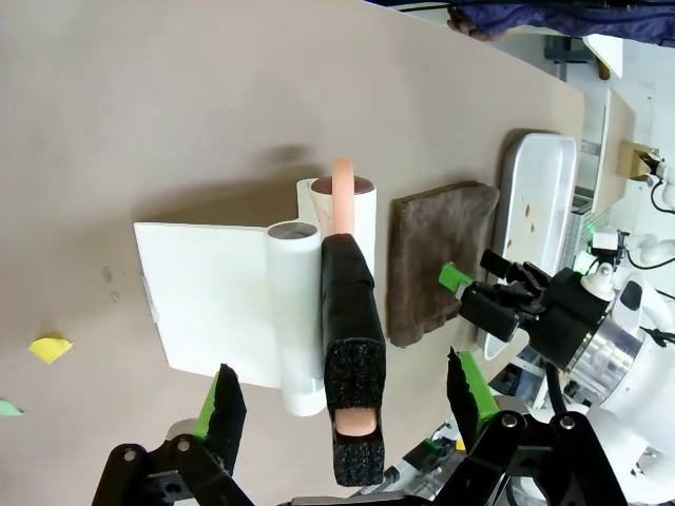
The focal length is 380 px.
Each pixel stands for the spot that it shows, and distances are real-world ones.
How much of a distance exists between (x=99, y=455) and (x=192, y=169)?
213 millimetres

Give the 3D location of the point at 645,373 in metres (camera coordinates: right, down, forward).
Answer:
(0.261, 0.088, 0.249)

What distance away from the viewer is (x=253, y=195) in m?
0.24

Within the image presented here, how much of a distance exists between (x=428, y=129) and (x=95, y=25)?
293 mm

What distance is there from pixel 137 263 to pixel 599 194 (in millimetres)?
1925

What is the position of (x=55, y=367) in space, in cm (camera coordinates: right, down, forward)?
(-17.6, 5.8, 18.0)

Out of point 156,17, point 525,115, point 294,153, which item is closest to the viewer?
point 156,17

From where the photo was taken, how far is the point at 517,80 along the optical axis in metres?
0.43

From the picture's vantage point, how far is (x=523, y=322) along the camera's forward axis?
0.33 m

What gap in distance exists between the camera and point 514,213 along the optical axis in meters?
0.54

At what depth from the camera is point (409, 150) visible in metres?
0.33

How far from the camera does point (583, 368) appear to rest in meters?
0.28

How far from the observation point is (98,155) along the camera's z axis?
167 mm

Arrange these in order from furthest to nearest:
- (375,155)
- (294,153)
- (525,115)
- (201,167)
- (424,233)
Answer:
(525,115), (424,233), (375,155), (294,153), (201,167)

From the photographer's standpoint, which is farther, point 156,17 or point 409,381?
point 409,381

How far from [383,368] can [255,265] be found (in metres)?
0.10

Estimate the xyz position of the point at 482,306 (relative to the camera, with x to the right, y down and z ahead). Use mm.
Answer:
(125, 31, 330)

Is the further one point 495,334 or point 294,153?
point 495,334

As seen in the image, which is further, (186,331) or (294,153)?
(294,153)

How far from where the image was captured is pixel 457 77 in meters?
0.34

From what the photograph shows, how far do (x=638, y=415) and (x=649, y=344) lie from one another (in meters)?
0.07

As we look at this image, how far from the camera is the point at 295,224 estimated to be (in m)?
0.17

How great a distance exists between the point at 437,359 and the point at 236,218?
375mm
